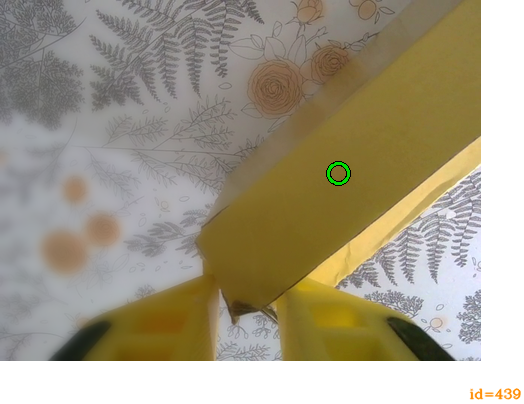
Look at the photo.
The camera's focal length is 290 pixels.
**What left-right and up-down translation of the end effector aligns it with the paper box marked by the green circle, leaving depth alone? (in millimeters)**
right 23 mm, up 40 mm

